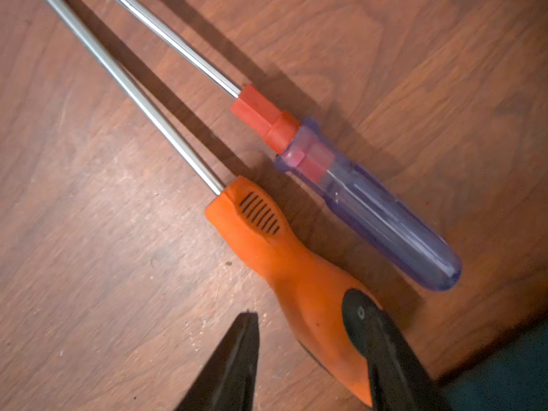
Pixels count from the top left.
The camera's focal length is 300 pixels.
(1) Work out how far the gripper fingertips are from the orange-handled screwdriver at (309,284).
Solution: The fingertips are 15mm from the orange-handled screwdriver at (309,284).
